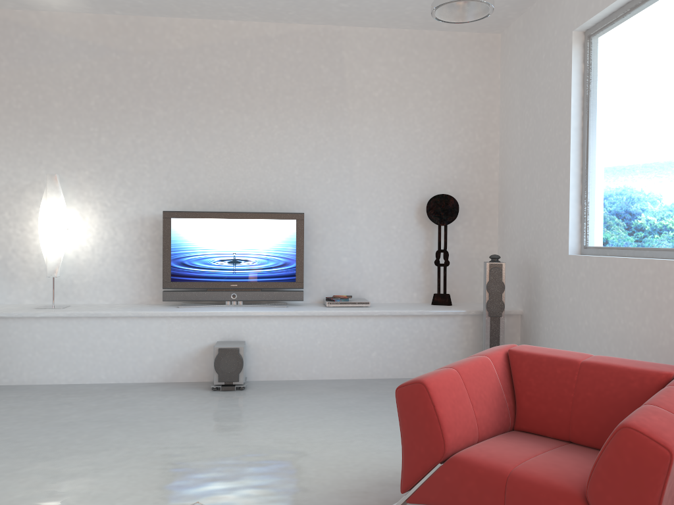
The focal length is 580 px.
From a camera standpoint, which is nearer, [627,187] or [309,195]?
[627,187]

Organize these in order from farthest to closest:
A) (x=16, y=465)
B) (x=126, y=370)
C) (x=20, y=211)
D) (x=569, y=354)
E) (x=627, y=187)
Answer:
(x=20, y=211), (x=126, y=370), (x=627, y=187), (x=16, y=465), (x=569, y=354)

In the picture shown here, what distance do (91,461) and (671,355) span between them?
3.49 m

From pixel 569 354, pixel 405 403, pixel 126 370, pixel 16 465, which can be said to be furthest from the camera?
pixel 126 370

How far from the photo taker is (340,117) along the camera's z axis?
19.7 ft

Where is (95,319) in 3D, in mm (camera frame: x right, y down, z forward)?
(-2155, 595, 5200)

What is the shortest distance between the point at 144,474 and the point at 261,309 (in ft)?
7.73

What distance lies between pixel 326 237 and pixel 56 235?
255 centimetres

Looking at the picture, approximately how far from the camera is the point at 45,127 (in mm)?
5689

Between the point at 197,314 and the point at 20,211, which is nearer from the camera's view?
the point at 197,314

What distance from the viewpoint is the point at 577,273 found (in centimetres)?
459

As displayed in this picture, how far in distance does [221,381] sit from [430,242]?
257 cm

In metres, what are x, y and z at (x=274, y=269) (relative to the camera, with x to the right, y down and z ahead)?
(-0.61, 0.16, 5.72)

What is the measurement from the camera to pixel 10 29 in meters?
5.63

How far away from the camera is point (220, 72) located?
5861 mm

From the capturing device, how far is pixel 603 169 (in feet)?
14.6

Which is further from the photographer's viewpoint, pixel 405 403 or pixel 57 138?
pixel 57 138

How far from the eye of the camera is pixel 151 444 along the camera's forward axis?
368 cm

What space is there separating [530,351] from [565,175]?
228 cm

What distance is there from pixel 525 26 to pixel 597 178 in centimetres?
189

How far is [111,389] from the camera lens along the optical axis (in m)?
5.02

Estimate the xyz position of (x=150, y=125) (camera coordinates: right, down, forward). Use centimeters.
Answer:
(-185, -126, 580)

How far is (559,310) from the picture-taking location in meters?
4.88
